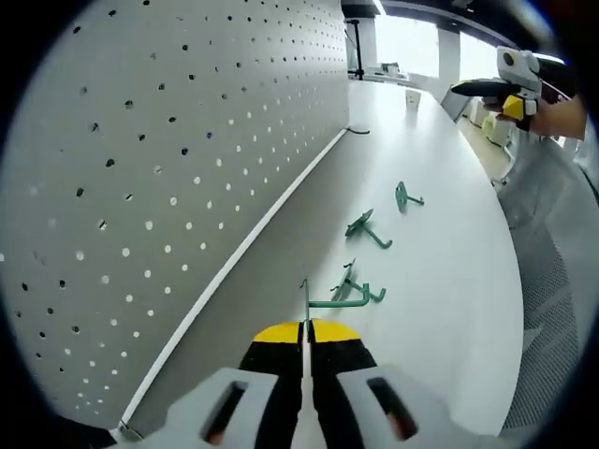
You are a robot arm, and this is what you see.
I want to know how far the surface at (x=324, y=216) is from the camera. Roughly is fine. Answer: 24 cm or so.
Work out how far the surface at (x=461, y=245) is from the camera's viewpoint. Roughly is fine. Answer: Depth: 18 cm.
does the surface at (x=314, y=152) exceed 59 cm in distance from the camera Answer: No.
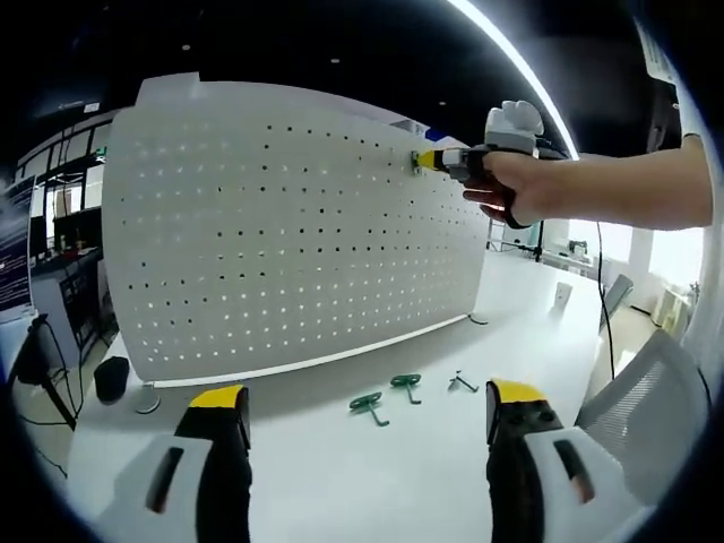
I want to know how far the surface at (x=425, y=130) is from the camera. Roughly is fine. Answer: 331 cm or so.
Work out how far the surface at (x=422, y=282) is from the camera's viewpoint. Roughly is fine. Answer: Depth: 44 cm.
does the surface at (x=517, y=336) exceed 32 cm in distance from the camera Answer: Yes.
